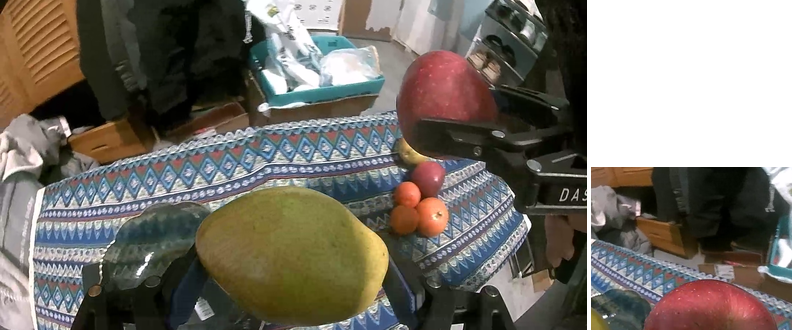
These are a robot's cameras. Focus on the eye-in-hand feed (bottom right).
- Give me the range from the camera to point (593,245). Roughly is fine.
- 64 cm
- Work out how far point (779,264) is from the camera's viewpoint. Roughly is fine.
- 51 cm
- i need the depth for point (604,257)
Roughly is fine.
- 57 cm
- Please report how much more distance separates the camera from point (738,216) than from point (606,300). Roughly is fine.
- 21 cm
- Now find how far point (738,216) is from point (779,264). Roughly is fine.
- 23 cm
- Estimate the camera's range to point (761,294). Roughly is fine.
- 36 cm
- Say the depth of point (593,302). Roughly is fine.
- 43 cm
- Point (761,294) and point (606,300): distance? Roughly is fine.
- 37 cm
